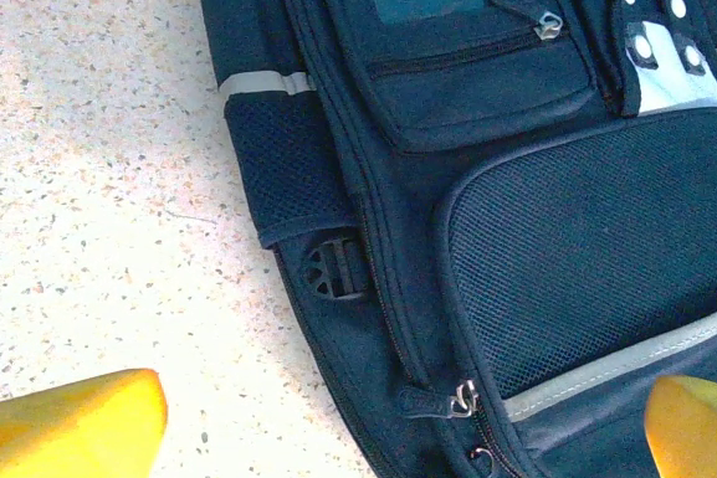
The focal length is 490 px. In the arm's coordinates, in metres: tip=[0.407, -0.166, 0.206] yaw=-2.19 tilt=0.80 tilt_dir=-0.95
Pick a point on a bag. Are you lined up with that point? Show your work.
Bag: at (520, 183)
Spot straight below the gripper: (295, 373)
Error right in the picture ≈ 0.083 m
Error up in the picture ≈ 0.085 m
Picture right, in the arm's axes = (cos(yaw), sin(yaw)) = (cos(-2.19), sin(-2.19)) = (-0.580, -0.814)
Picture up, in the arm's axes = (-sin(yaw), cos(yaw)) = (0.814, -0.580)
Move = error right · picture right + error up · picture up = 0.083 · (-0.580, -0.814) + 0.085 · (0.814, -0.580) = (0.021, -0.117) m
New position = tip + move = (0.407, -0.166) + (0.021, -0.117) = (0.428, -0.283) m
Length of the move = √(0.021² + (-0.117)²) = 0.119 m
Lined up (within 0.02 m)? 0.119 ≥ 0.02, so no
